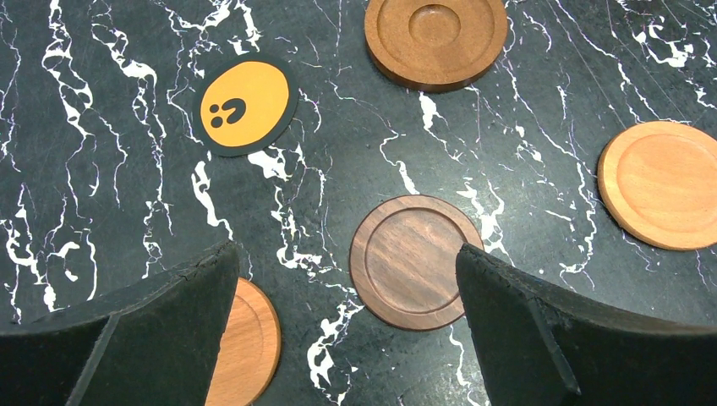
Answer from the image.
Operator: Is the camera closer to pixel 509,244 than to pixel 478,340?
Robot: no
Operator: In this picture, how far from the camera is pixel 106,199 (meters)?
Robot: I'd estimate 0.273 metres.
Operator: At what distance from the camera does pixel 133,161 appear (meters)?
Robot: It's about 0.280 metres away.
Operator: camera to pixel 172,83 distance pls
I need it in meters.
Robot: That's 0.295 metres.
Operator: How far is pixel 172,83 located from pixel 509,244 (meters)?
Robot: About 0.285 metres, straight-line.
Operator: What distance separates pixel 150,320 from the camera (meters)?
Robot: Approximately 0.085 metres.
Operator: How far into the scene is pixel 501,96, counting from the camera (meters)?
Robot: Looks like 0.273 metres.
